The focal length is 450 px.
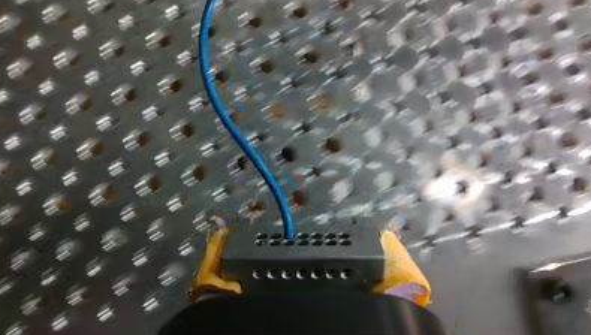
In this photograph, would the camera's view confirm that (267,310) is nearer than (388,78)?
Yes

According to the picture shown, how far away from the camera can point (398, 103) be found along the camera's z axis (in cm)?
19.5

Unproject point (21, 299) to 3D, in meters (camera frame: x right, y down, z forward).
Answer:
(-0.116, 0.056, 0.190)

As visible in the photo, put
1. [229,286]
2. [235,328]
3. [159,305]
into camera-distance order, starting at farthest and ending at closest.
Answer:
[159,305] > [229,286] > [235,328]

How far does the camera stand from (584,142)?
7.70 inches

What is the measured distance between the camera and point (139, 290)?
19.0cm

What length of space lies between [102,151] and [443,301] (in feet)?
0.52

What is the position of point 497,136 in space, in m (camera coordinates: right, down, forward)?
(0.087, -0.013, 0.195)

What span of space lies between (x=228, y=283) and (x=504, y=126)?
0.473 ft

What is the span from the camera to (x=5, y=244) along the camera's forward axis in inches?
7.49

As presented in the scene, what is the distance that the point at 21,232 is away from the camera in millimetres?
191

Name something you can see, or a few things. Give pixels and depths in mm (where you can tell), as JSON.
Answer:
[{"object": "blue cable", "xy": [234, 130]}, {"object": "black connector block", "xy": [301, 260], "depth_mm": 108}]

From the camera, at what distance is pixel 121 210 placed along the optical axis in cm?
19.2

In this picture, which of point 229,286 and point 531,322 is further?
point 531,322

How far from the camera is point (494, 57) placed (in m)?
0.20

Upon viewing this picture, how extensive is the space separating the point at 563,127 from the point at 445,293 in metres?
0.09

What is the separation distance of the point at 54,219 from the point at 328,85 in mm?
129

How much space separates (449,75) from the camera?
196 millimetres
